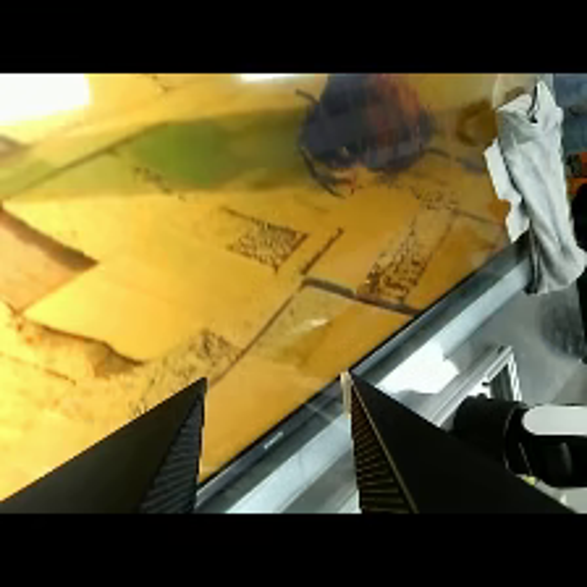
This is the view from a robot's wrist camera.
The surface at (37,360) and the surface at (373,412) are 35.3 cm apart.
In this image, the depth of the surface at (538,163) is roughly 99.7 cm.
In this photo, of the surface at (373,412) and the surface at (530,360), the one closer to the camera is the surface at (373,412).
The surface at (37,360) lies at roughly 44.5 cm from the camera.
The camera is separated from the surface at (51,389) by 15.2 cm.
